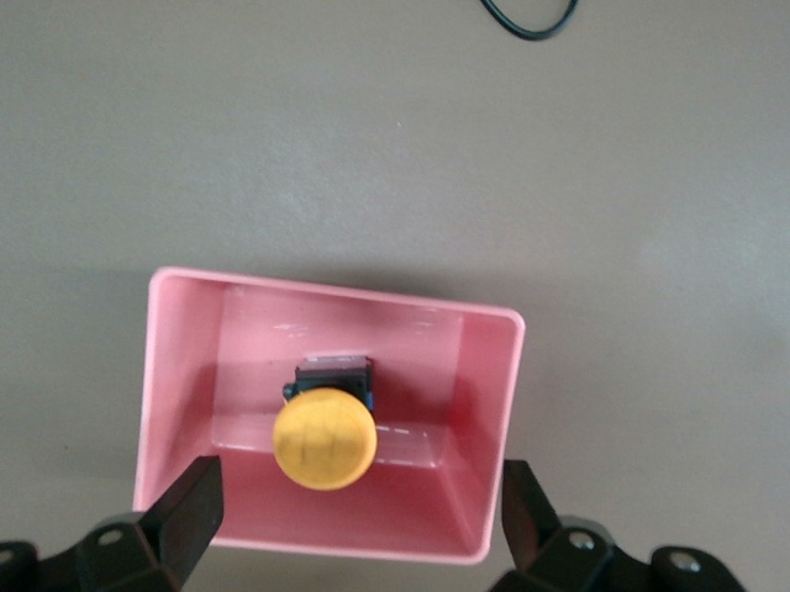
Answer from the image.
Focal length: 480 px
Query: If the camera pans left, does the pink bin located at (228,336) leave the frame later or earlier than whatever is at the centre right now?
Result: later
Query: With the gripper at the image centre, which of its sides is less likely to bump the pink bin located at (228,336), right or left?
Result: right
